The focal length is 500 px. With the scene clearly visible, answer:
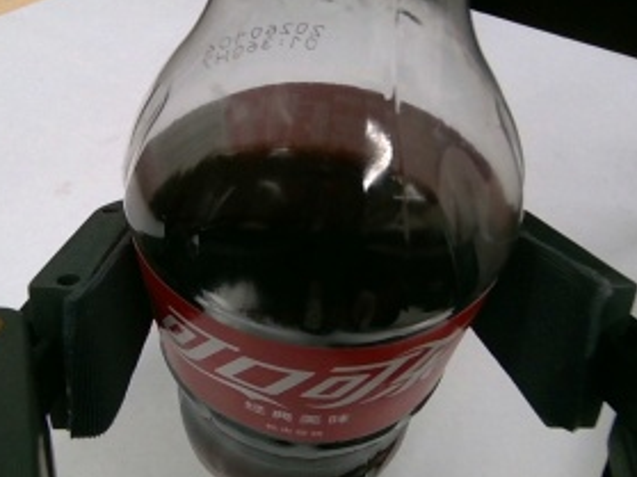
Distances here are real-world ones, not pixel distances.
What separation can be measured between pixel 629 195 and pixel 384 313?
0.308 metres

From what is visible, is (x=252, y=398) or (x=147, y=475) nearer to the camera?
(x=252, y=398)

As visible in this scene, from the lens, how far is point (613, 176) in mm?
325

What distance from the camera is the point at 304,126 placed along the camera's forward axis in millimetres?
64

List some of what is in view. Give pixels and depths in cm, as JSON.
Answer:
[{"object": "cola bottle", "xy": [325, 284], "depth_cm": 6.5}]

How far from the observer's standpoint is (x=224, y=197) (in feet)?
0.214

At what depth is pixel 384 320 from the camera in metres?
0.067

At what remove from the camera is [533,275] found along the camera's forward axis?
8.9 centimetres

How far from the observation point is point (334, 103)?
64 millimetres

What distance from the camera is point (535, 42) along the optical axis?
1.442 feet

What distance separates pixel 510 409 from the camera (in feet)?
0.703

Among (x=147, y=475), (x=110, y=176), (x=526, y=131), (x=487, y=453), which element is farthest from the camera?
(x=526, y=131)

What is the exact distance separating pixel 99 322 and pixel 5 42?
39.3cm

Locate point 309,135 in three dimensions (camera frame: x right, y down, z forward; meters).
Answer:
(-0.001, -0.013, 0.064)

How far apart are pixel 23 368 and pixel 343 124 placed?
0.169ft

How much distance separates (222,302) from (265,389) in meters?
0.017

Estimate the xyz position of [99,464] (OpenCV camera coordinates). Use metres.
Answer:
(-0.082, 0.084, 0.179)

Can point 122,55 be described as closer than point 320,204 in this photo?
No
